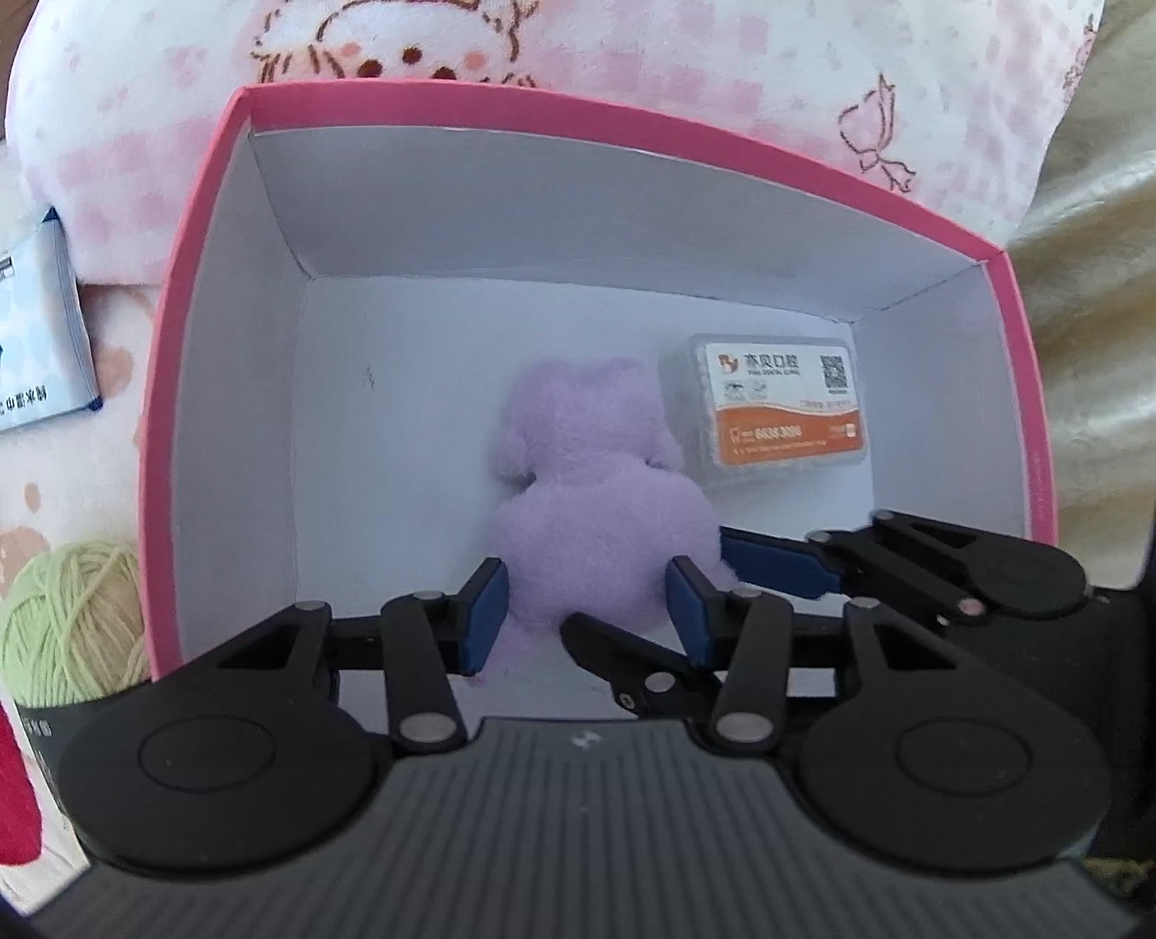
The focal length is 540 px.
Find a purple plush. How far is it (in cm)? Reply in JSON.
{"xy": [607, 510], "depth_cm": 15.1}
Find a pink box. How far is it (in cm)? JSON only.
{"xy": [383, 249], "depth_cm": 17.6}
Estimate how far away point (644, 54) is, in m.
0.155
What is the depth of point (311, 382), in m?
0.183
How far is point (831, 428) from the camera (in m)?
0.212
